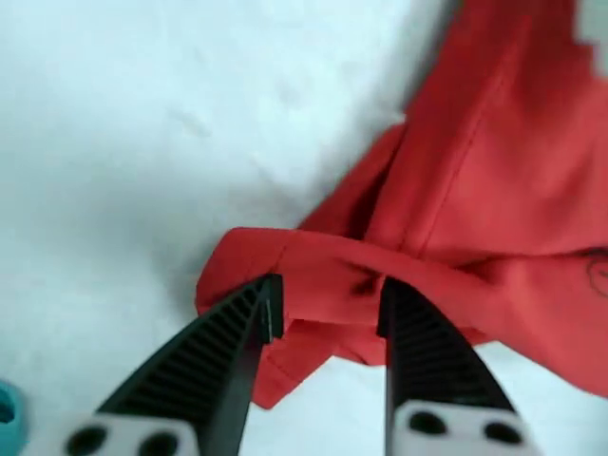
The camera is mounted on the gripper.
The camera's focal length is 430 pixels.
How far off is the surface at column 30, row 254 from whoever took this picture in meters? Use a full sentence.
From the viewpoint of this photo, the surface at column 30, row 254 is 0.143 meters away.
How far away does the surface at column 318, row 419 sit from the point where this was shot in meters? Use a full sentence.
The distance between the lens and the surface at column 318, row 419 is 0.197 meters.
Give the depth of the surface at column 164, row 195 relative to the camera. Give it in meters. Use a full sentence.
The distance from the camera to the surface at column 164, row 195 comes out to 0.133 meters.
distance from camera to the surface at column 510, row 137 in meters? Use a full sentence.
The z-distance from the camera to the surface at column 510, row 137 is 0.124 meters.
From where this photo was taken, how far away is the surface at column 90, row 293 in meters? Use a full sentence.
From the look of it, the surface at column 90, row 293 is 0.153 meters from the camera.
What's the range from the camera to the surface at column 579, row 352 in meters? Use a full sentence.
The surface at column 579, row 352 is at a depth of 0.142 meters.
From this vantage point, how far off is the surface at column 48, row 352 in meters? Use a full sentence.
Along the camera's viewing axis, the surface at column 48, row 352 is 0.168 meters out.
